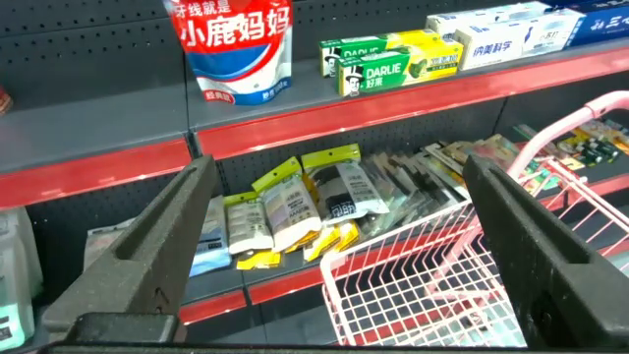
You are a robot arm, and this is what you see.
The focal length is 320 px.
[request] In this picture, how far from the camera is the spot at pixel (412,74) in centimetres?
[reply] The spot at pixel (412,74) sits about 47.1 centimeters away.
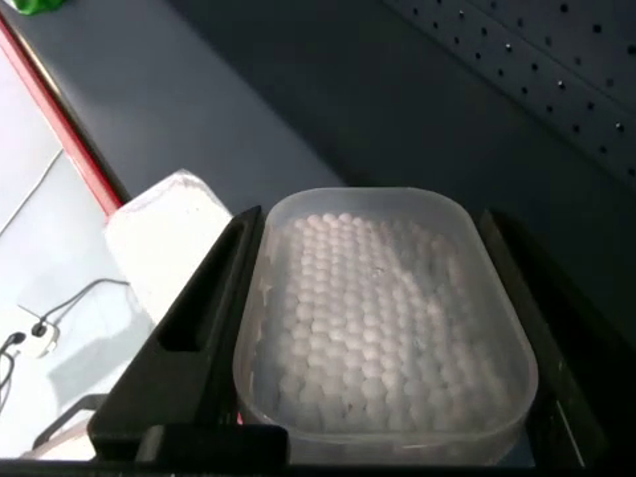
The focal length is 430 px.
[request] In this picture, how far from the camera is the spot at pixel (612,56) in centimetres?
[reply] The spot at pixel (612,56) sits about 26.0 centimeters away.
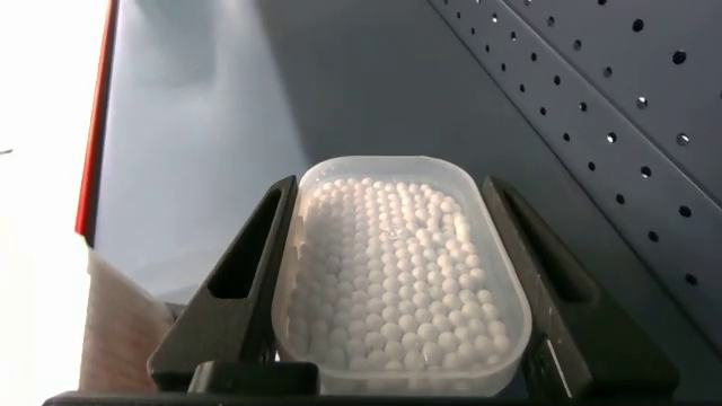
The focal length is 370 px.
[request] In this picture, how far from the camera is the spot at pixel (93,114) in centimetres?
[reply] The spot at pixel (93,114) sits about 27.9 centimeters away.
